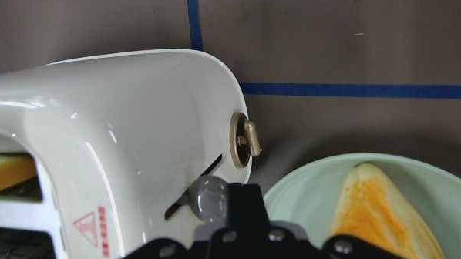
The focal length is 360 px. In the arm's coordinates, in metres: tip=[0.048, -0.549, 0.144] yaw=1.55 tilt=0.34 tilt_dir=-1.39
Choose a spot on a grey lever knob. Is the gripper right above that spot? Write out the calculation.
Grey lever knob: pixel (207, 199)
Spot straight below the gripper: (286, 118)
Error right in the image ≈ -0.016 m
Error up in the image ≈ 0.001 m
Image right, in the arm's axes = (cos(yaw), sin(yaw)) = (cos(1.55), sin(1.55)) = (0.021, 1.000)
Image up, in the arm's axes = (-sin(yaw), cos(yaw)) = (-1.000, 0.021)
Move = error right × image right + error up × image up = -0.016 × (0.021, 1.000) + 0.001 × (-1.000, 0.021) = (-0.001, -0.016) m
New position = tip + move = (0.048, -0.549) + (-0.001, -0.016) = (0.047, -0.565) m
Length of the move = √((-0.001)² + (-0.016)²) = 0.016 m
Lined up (within 0.02 m)? 0.016 < 0.02, so yes
